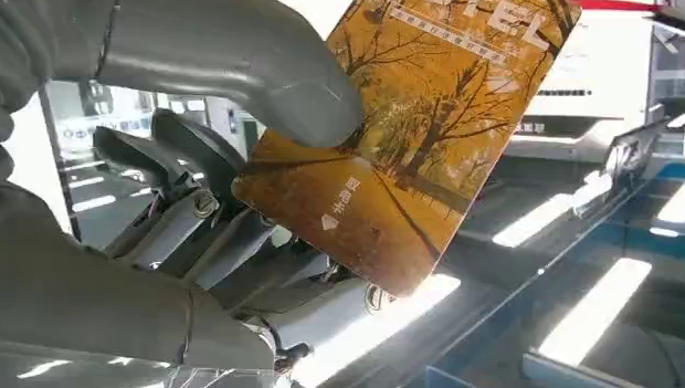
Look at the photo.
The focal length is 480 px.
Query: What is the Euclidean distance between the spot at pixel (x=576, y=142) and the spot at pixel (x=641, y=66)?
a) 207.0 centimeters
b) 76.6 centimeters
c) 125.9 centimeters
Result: c
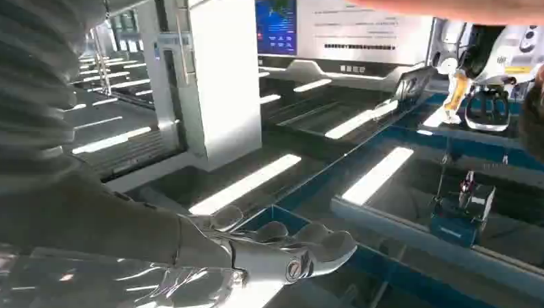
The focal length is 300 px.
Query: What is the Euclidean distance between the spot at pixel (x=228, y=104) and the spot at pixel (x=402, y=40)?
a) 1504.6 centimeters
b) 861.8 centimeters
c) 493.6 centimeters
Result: c
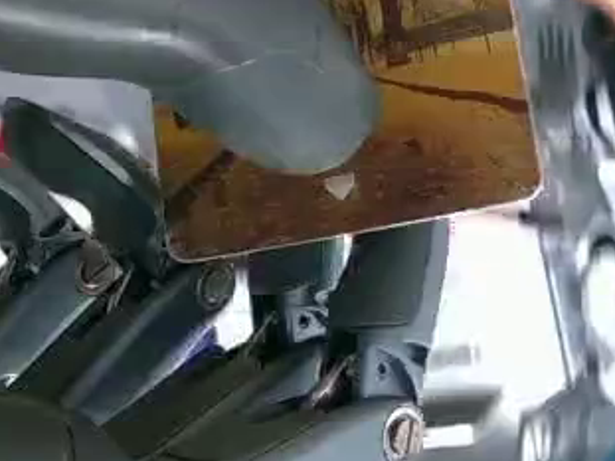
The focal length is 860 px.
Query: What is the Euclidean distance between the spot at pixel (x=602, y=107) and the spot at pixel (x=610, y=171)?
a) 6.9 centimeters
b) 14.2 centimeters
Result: b
